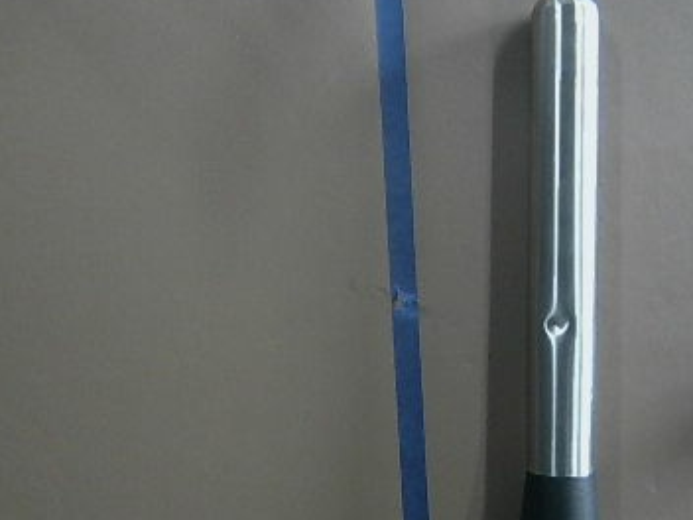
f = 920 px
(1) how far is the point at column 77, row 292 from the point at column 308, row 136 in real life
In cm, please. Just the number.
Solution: 10.3
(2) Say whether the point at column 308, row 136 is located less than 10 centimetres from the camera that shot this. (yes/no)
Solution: No.
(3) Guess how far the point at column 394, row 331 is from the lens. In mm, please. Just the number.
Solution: 344
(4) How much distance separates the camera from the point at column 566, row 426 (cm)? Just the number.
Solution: 32.4
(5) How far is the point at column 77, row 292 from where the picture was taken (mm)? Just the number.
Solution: 344
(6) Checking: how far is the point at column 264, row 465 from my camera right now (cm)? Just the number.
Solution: 34.5
